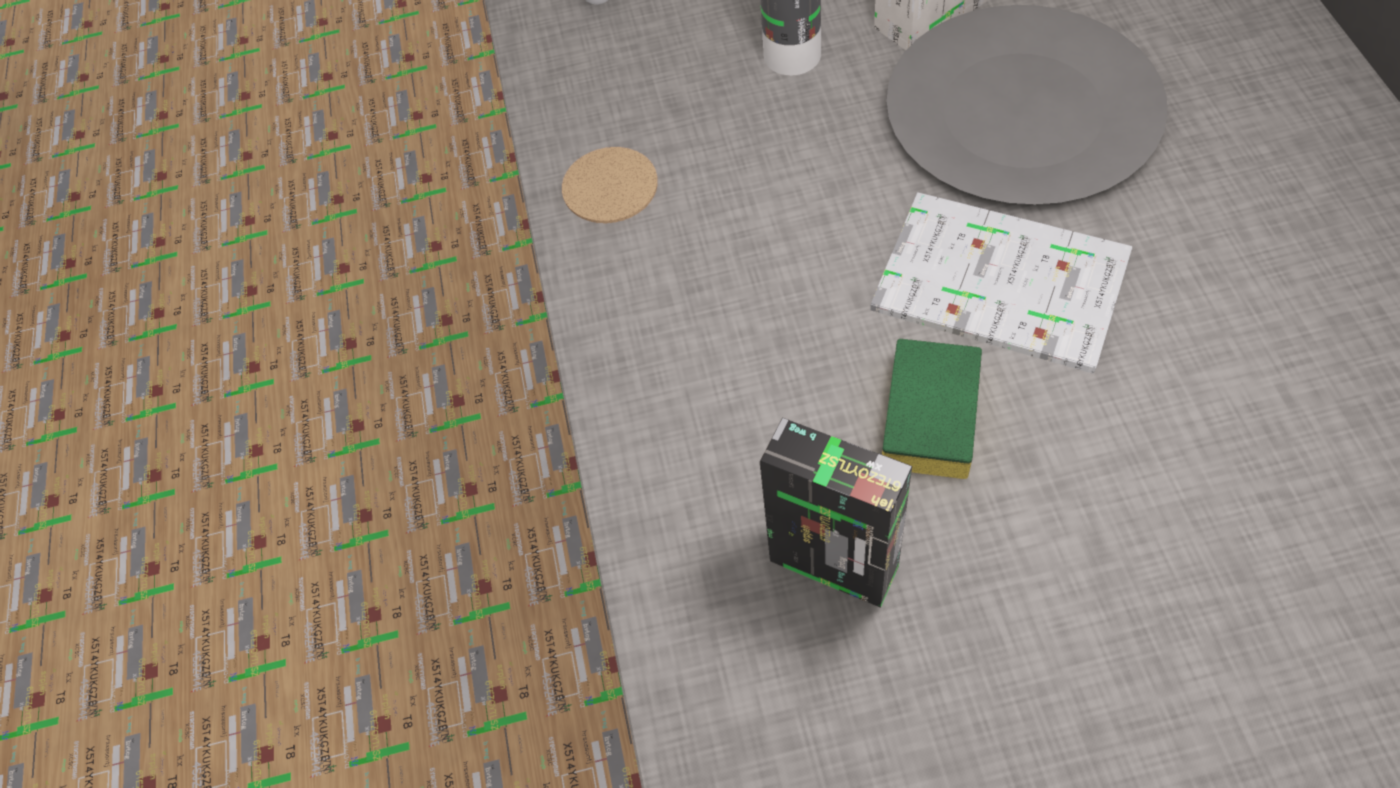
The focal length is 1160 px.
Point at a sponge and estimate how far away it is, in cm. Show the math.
Pixel: (933, 407)
Endpoints: (925, 473), (939, 343)
Span in the image = sqrt((939 - 925)**2 + (473 - 343)**2) = 131 px
Actual span ~ 11.4 cm
Distance from the camera = focal length * actual span / span in the image = 1160 * 11.4 / 131 = 100.9 cm
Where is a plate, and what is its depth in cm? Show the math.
Pixel: (1027, 104)
Endpoints: (887, 104), (1166, 104)
Span in the image = 1166 - 887 = 279 px
Actual span ~ 26.4 cm
Distance from the camera = focal length * actual span / span in the image = 1160 * 26.4 / 279 = 109.8 cm
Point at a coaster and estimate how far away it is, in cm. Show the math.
Pixel: (609, 185)
Endpoints: (562, 185), (657, 185)
Span in the image = 657 - 562 = 95 px
Actual span ~ 9.5 cm
Distance from the camera = focal length * actual span / span in the image = 1160 * 9.5 / 95 = 116.0 cm
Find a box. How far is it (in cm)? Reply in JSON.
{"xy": [834, 510], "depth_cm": 78.9}
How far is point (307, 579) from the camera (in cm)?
179.2
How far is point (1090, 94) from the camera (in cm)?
114.5
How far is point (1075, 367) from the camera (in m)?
0.990
